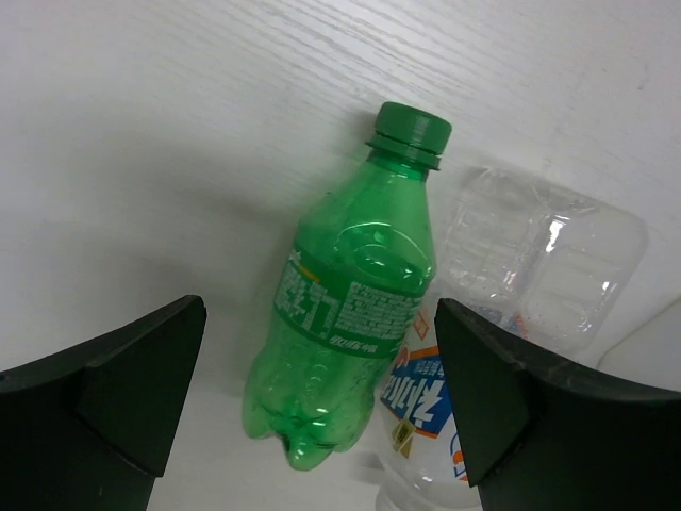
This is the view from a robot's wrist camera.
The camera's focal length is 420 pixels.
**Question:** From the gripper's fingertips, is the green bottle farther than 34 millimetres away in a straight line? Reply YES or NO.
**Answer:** NO

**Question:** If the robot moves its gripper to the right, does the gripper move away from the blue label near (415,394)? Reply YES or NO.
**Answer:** NO

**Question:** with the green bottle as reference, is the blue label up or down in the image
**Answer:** down

